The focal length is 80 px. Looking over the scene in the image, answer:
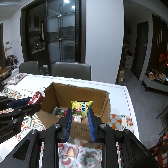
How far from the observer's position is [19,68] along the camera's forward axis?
79.9cm

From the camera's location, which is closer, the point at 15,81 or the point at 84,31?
the point at 15,81

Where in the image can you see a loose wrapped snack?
(69, 151)

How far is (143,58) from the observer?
1919 millimetres

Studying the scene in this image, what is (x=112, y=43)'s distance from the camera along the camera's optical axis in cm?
108.4

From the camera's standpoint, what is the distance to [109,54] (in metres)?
1.187

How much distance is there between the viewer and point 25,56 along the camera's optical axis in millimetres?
1504

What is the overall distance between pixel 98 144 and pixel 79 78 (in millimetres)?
529

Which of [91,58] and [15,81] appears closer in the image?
[15,81]

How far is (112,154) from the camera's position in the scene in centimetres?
3.9

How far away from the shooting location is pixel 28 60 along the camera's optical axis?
1.665 meters

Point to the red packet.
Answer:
(35,98)

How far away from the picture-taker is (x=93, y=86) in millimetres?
576

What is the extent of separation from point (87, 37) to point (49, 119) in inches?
49.22

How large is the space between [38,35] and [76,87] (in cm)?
327.5

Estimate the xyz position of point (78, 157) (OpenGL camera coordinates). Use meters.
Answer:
(-0.014, -0.258, -0.192)

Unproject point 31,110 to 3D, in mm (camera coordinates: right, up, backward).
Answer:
(-86, -43, -106)

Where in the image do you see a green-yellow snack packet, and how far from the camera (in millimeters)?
[81, 107], 116 millimeters

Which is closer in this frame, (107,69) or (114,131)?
(114,131)

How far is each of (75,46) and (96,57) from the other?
426mm
